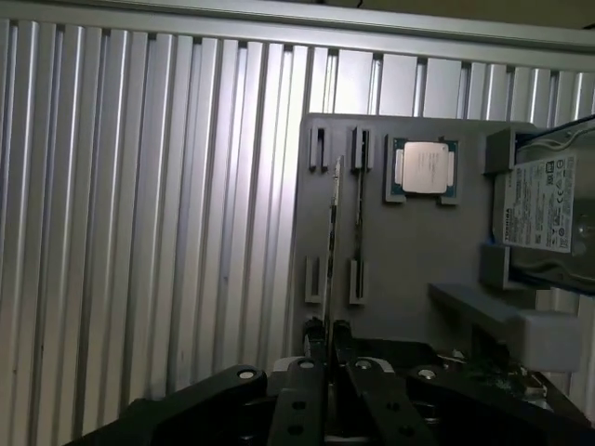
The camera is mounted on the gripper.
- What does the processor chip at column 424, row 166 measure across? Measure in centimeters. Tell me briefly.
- I'd put it at 4.5 centimeters.
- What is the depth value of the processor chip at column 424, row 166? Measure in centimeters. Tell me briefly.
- 30.1 centimeters.
